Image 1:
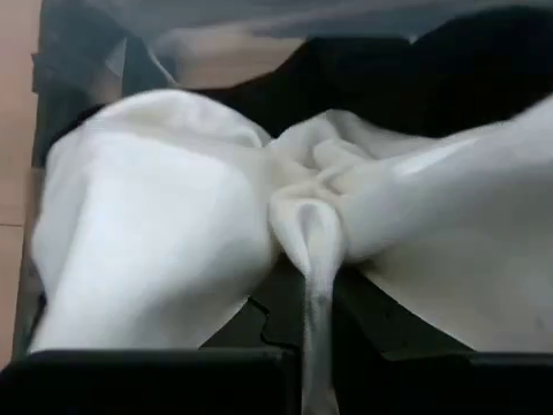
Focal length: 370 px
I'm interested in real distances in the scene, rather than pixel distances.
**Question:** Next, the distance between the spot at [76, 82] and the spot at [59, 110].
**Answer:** around 0.020m

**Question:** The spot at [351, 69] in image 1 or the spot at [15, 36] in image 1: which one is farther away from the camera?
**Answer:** the spot at [15, 36] in image 1

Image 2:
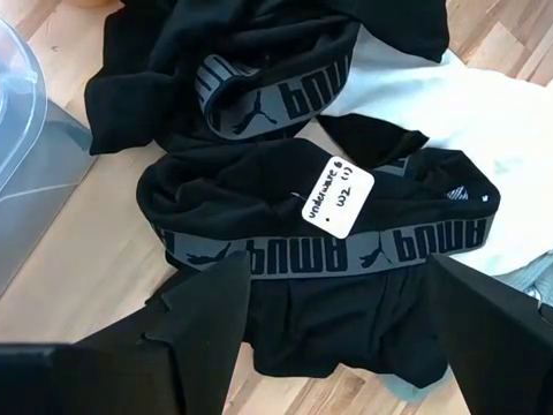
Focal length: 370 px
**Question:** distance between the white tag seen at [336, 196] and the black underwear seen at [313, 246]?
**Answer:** around 0.039m

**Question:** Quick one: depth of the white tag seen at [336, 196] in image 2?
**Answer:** around 0.258m

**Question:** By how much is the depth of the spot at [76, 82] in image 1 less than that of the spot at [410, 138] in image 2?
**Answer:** 0.068m

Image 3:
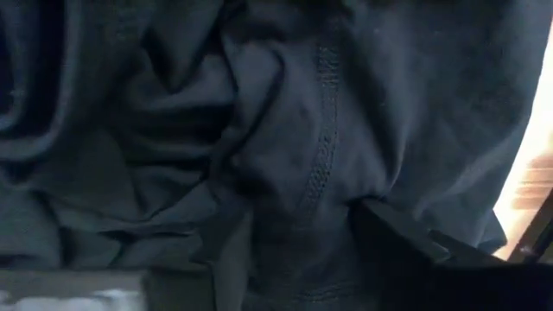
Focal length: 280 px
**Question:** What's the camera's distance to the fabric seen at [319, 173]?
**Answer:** around 0.086m

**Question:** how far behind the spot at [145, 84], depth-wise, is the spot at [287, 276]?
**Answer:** around 0.024m

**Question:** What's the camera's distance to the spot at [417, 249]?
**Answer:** around 0.065m

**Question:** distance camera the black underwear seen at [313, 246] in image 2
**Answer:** around 0.259m

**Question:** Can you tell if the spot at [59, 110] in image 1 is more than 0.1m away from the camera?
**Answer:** yep

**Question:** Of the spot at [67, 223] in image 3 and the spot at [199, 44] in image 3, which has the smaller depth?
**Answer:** the spot at [199, 44] in image 3

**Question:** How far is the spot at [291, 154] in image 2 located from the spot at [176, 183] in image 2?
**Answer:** around 0.079m

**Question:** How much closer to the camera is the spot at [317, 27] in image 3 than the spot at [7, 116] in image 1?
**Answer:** 0.165m

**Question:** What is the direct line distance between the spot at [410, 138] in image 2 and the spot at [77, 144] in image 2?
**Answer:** around 0.236m

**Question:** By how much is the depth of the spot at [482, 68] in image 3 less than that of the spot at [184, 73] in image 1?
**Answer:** 0.135m

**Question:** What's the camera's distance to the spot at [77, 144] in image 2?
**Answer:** around 0.238m

